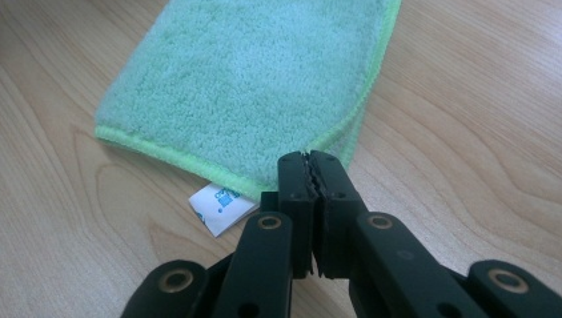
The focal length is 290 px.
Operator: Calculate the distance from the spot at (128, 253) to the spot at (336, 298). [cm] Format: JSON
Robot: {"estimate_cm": 8.8}
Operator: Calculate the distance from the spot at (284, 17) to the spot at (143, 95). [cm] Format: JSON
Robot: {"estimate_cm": 8.6}
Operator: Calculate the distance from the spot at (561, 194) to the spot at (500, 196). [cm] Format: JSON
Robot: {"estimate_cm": 2.5}
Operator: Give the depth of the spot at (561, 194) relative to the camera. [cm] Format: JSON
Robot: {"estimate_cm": 12.2}
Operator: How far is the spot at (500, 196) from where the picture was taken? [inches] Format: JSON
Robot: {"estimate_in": 4.8}
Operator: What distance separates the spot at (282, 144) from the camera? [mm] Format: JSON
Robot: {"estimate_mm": 120}
